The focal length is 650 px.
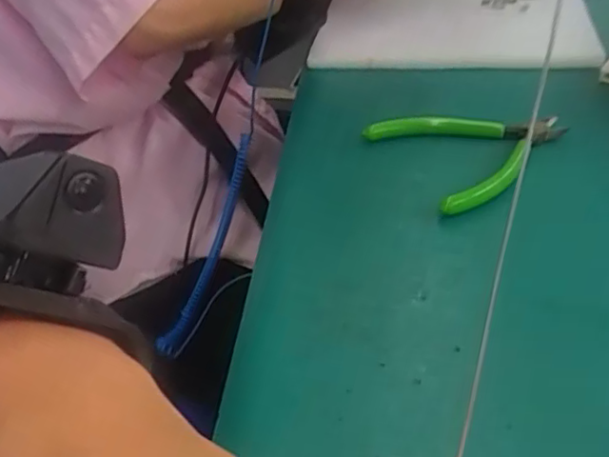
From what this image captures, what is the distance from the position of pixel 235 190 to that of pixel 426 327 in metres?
0.372

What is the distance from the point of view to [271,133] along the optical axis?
26.67 inches

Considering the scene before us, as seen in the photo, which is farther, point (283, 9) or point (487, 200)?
point (283, 9)

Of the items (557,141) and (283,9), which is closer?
(557,141)

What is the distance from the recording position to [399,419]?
243 millimetres

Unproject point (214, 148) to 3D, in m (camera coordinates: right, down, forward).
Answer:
(-0.084, -0.075, 0.608)

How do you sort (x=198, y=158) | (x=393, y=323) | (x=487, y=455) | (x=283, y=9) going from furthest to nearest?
(x=198, y=158) → (x=283, y=9) → (x=393, y=323) → (x=487, y=455)

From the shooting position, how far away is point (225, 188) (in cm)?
61.4

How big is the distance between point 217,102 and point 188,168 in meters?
0.090

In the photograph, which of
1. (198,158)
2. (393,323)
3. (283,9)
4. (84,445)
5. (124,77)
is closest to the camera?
(84,445)

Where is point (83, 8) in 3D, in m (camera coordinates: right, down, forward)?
(-0.144, -0.143, 0.423)

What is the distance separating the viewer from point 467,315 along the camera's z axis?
0.914 feet

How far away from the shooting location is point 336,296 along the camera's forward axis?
0.305m

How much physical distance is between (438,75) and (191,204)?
0.771 feet

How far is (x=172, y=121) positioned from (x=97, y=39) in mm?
166

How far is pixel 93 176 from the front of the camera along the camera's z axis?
0.173 m

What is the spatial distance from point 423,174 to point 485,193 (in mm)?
43

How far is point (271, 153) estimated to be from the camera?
657 mm

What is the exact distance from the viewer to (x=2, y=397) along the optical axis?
0.156 m

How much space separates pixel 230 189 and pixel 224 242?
5.2 centimetres

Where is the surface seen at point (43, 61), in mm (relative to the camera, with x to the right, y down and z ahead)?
(-211, -135, 526)

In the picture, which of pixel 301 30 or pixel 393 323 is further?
pixel 301 30

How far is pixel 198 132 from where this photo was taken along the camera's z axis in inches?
23.98
